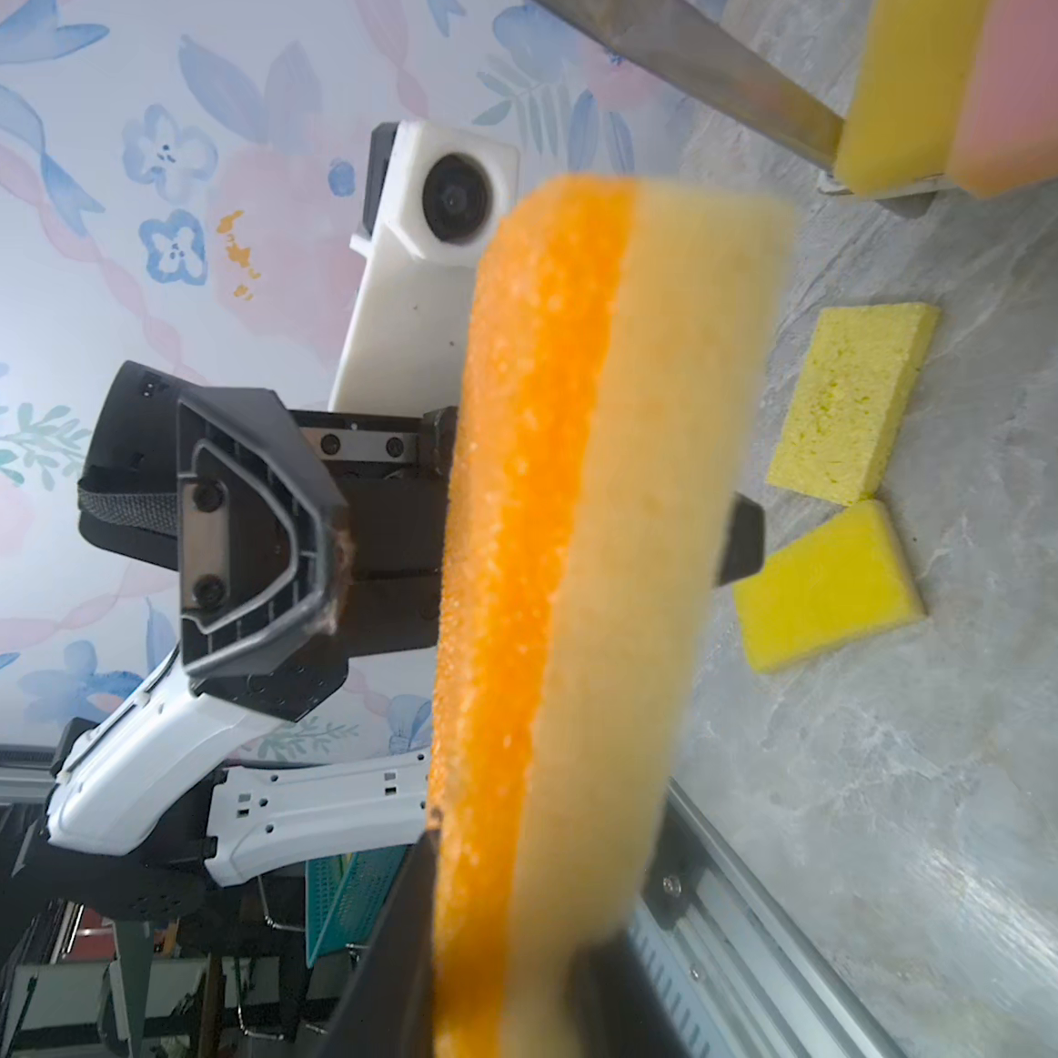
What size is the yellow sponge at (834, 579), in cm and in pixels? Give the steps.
Real span ≈ 11.2 cm
Opposite edges: (738, 613), (902, 556)
Apparent span = √((902 - 738)² + (613 - 556)²) = 174 px
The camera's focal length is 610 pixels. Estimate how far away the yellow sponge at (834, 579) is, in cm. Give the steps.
Distance = focal length · real span / apparent span = 610 · 11.2 / 174 = 39.3 cm
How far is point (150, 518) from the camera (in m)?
0.222
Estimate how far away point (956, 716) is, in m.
0.321
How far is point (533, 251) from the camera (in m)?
0.055
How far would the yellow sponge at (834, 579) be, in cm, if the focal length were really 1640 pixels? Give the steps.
Distance = focal length · real span / apparent span = 1640 · 11.2 / 174 = 105.6 cm
